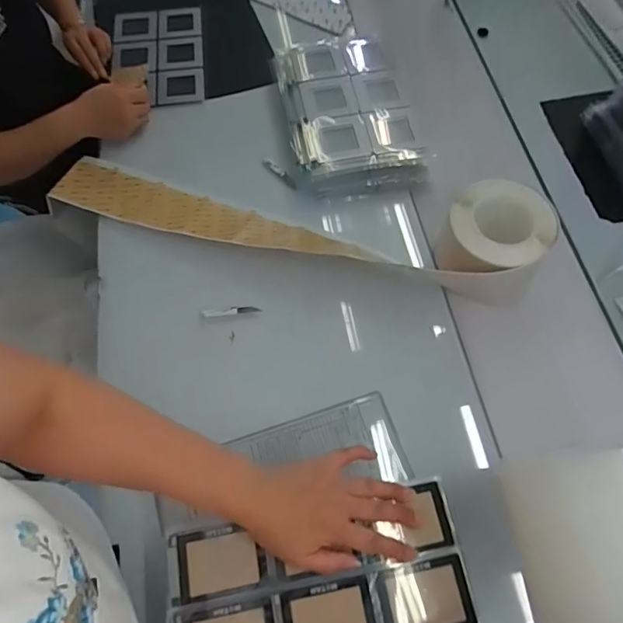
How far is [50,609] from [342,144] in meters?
0.677

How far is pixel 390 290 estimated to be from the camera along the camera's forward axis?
1.962 ft

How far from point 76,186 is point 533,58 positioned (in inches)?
38.24

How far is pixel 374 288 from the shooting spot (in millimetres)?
596

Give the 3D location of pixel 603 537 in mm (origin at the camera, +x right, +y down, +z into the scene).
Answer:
(231, 178, 348)

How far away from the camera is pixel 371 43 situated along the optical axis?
79.4 cm

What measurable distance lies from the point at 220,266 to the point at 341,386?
247 mm

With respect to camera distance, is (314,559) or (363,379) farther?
(363,379)

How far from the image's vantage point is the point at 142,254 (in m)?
0.671

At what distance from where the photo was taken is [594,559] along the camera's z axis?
34.8 cm

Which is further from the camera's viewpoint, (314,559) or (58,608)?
(314,559)

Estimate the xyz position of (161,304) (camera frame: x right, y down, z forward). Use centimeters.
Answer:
(-22.0, -1.1, 64.6)

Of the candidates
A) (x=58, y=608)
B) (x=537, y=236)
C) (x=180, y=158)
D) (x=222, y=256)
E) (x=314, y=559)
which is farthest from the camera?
(x=180, y=158)

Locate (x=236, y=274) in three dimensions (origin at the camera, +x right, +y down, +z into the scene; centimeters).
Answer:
(-10.9, -5.3, 63.8)

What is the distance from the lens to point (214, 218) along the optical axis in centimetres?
68.9

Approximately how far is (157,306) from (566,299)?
0.642 m

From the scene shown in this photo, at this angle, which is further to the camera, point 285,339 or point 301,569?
point 285,339

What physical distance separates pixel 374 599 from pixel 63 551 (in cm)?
30.9

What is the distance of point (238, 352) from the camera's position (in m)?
0.619

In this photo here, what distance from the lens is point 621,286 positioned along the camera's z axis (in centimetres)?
63.2

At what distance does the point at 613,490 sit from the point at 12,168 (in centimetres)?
95.4

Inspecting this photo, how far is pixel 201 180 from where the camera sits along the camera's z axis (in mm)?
970

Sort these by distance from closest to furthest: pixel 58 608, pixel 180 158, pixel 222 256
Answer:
pixel 58 608, pixel 222 256, pixel 180 158
